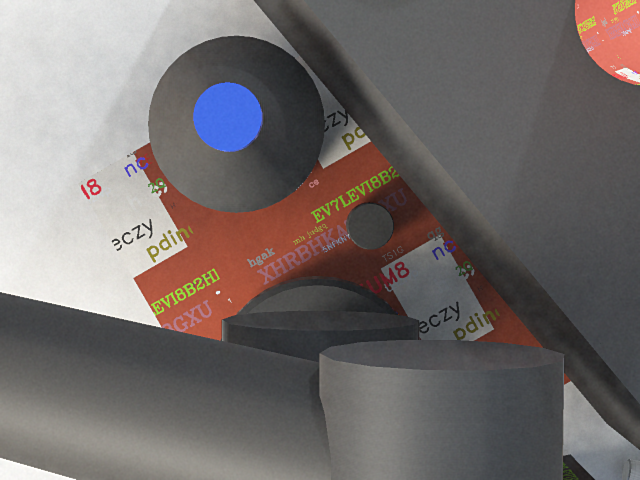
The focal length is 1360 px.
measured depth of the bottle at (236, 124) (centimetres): 59.6
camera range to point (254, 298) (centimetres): 89.0
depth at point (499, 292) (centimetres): 89.2
